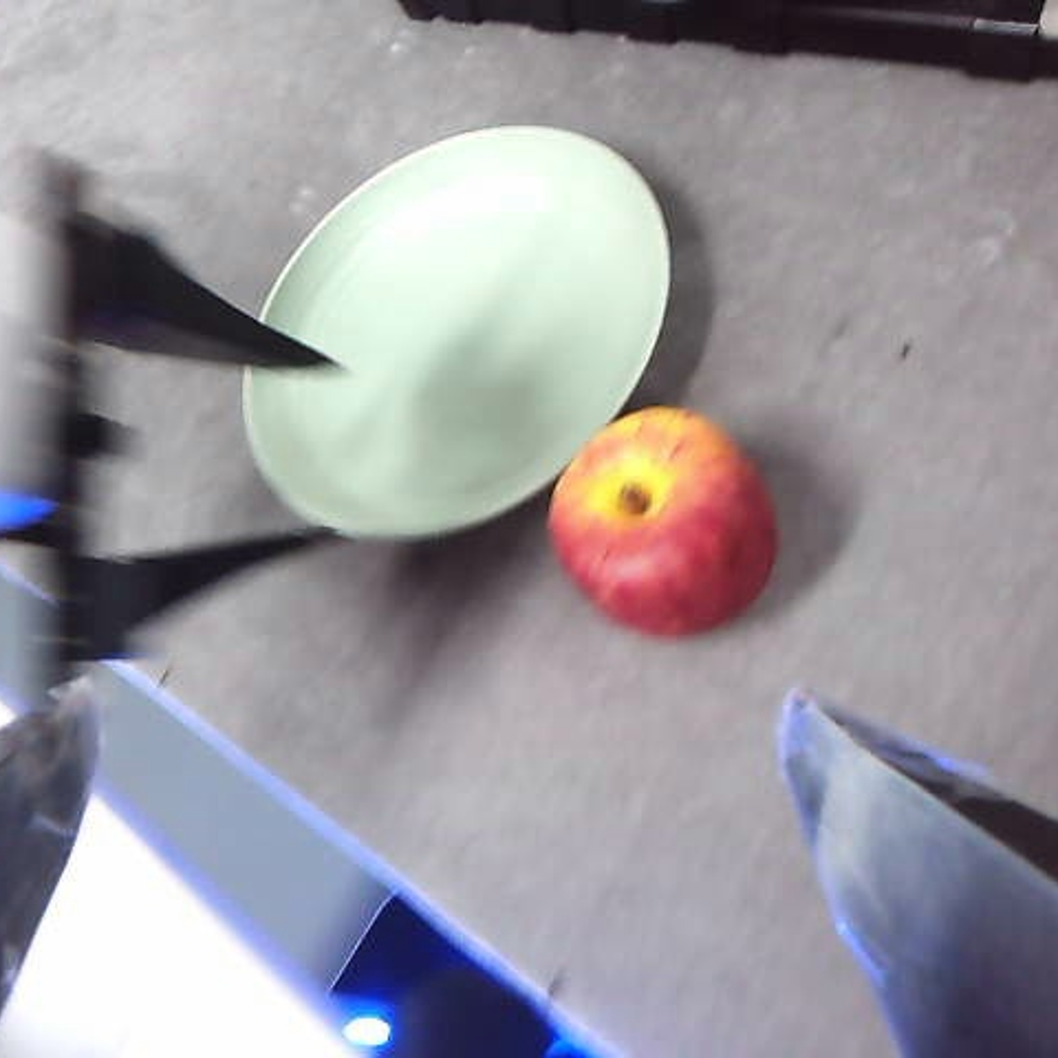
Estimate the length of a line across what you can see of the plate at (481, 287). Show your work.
Physical size ≈ 20.5 cm
Edges: (285, 501), (625, 162)
Apparent size = √((625 - 285)² + (501 - 162)²) = 480 px
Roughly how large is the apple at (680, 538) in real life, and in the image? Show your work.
Physical size ≈ 7.3 cm
Edges: (588, 446), (747, 605)
Apparent size = √((747 - 588)² + (605 - 446)²) = 225 px
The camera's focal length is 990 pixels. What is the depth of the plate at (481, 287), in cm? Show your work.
Distance = focal length × physical size / apparent size = 990 × 20.5 / 480 = 42.3 cm
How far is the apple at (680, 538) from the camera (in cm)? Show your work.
Distance = focal length × physical size / apparent size = 990 × 7.3 / 225 = 32.1 cm
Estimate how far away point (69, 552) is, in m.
0.264
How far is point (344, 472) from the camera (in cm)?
45.2
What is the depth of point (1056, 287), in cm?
34.7
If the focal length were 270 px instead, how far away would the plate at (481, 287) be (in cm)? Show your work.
Distance = focal length × physical size / apparent size = 270 × 20.5 / 480 = 11.5 cm
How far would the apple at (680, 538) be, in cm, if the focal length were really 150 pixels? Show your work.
Distance = focal length × physical size / apparent size = 150 × 7.3 / 225 = 4.9 cm
